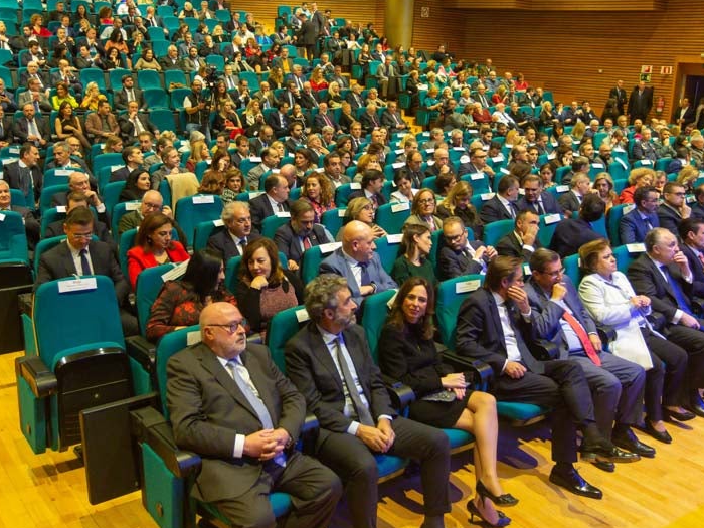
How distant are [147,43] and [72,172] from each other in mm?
5671

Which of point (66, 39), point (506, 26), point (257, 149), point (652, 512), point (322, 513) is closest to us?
point (322, 513)

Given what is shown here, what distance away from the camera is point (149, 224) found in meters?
3.76

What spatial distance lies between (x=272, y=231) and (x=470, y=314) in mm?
1894

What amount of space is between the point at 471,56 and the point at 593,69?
3.88m

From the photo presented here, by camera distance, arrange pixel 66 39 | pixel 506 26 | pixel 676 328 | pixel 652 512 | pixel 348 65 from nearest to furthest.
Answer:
pixel 652 512 → pixel 676 328 → pixel 66 39 → pixel 348 65 → pixel 506 26

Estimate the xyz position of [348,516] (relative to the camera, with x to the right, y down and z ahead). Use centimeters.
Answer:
(-1, 103, 309)

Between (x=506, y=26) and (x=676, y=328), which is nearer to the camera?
(x=676, y=328)

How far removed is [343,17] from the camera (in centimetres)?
1918

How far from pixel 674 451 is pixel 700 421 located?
431 mm

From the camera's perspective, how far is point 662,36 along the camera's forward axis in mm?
15171

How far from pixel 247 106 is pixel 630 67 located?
989 centimetres

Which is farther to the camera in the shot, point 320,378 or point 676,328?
point 676,328

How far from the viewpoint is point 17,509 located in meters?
3.03

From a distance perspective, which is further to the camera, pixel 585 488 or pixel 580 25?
pixel 580 25

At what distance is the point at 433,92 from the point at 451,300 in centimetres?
942

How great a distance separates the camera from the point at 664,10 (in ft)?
49.4

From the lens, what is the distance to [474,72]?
49.7 ft

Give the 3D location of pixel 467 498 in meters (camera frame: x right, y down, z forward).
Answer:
(0.50, 1.00, 3.19)

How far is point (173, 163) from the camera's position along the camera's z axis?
621 centimetres

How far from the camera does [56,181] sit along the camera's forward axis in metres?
5.94

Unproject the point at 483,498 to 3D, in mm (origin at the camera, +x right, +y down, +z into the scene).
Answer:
(525, 934, 2969)

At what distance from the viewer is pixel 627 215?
16.8ft
